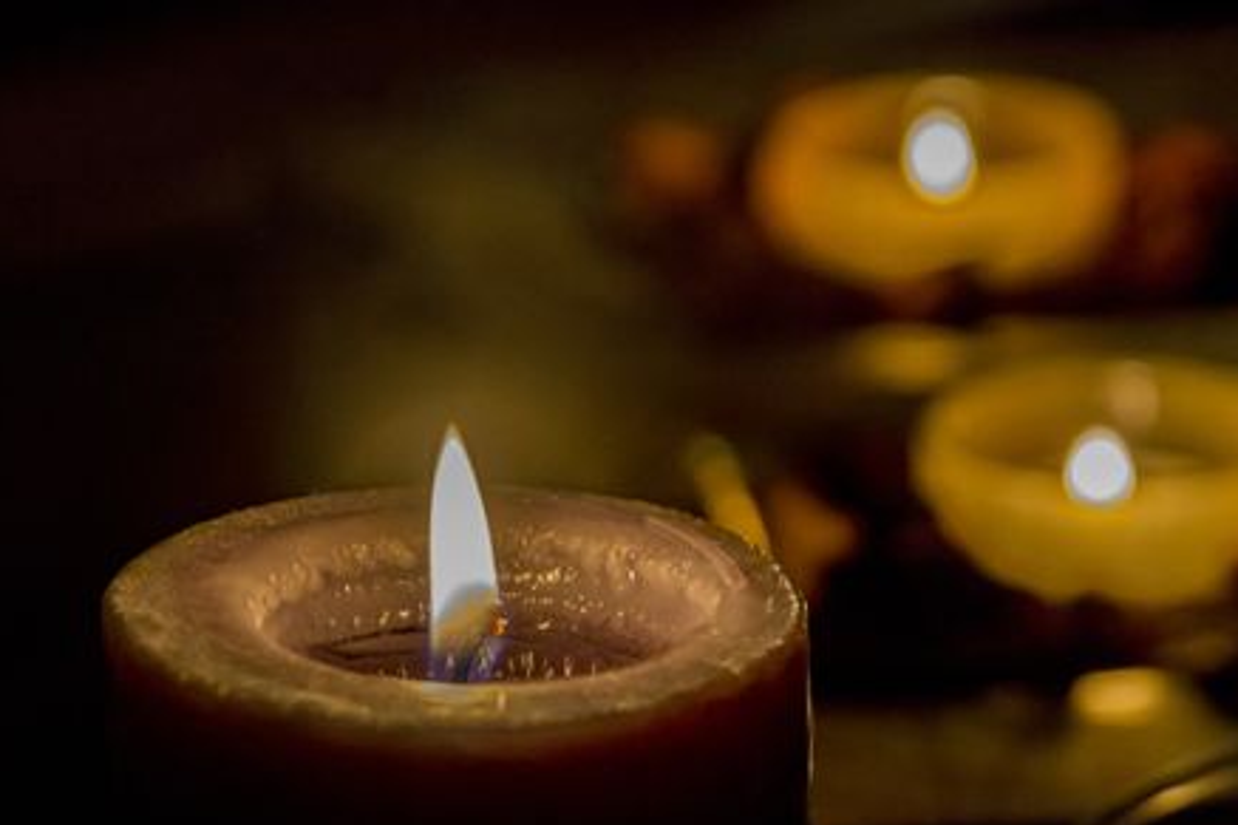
### What's the physical length of the candle rim at (420, 704), in cm? Round it. Number only.
7

### What's the physical length of the candle top at (378, 557), in cm? Round it. Number only.
7

### Is it the candle at (1117, 474) or the candle top at (378, 557) that's farther from the camera?
candle

### Distance between the candle at (1117, 474) and the candle rim at (420, 704) please
Use cm. Round it. Number only.
41

